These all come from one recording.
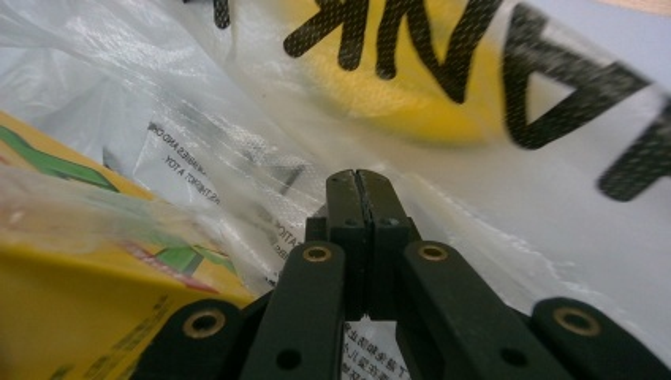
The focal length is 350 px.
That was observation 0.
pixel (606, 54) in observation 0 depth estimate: 0.154 meters
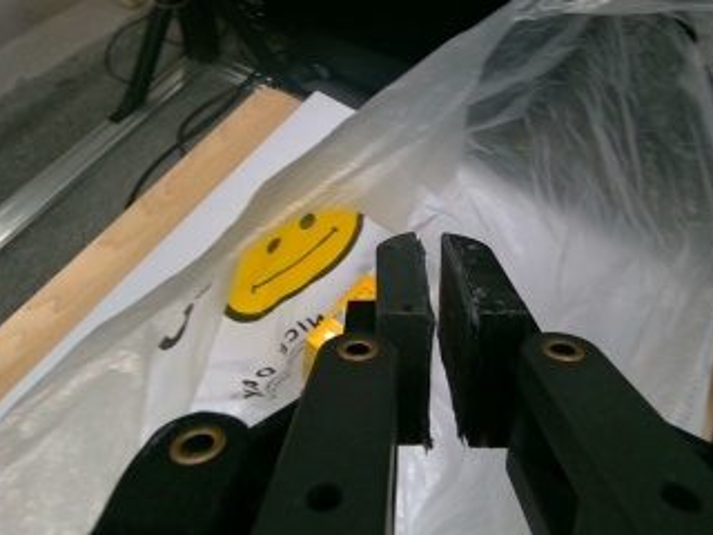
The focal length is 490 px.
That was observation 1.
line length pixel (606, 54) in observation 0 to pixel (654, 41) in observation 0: 0.016 meters
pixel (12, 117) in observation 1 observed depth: 1.391 meters
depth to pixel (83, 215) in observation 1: 1.260 meters
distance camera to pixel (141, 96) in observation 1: 1.419 meters
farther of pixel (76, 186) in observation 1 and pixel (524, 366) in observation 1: pixel (76, 186) in observation 1
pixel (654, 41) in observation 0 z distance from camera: 0.148 meters
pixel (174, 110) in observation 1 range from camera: 1.470 meters
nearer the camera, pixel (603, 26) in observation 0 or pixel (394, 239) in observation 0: pixel (394, 239) in observation 0
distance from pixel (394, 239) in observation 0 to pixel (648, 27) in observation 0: 0.166 meters
